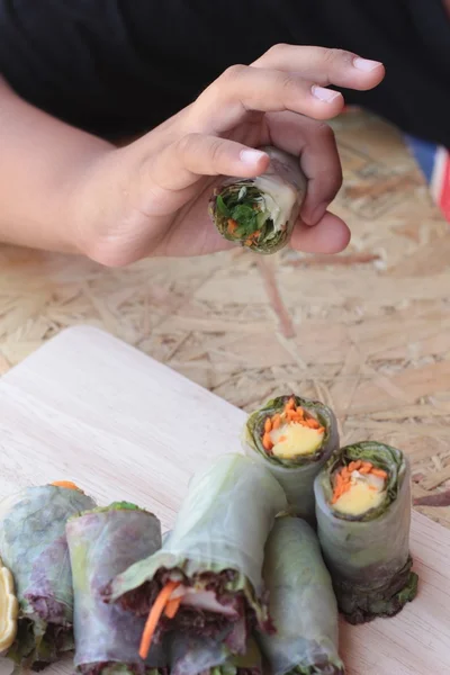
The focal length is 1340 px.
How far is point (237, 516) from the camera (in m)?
0.58
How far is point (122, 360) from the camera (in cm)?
74.7
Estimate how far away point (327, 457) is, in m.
0.60
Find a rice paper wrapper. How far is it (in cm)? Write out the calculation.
Pixel: (369, 540)
Edge pixels: (369, 441), (369, 619)
Apparent span = 619 − 441 = 178 px
Actual span ≈ 7.9 cm
Depth = focal length × actual span / apparent span = 1340 × 7.9 / 178 = 59.5 cm
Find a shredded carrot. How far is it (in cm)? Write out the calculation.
Pixel: (155, 617)
Edge pixels: (141, 657), (170, 582)
Apparent span = √((170 − 141)² + (657 − 582)²) = 80 px
Actual span ≈ 3.3 cm
Depth = focal length × actual span / apparent span = 1340 × 3.3 / 80 = 55.3 cm
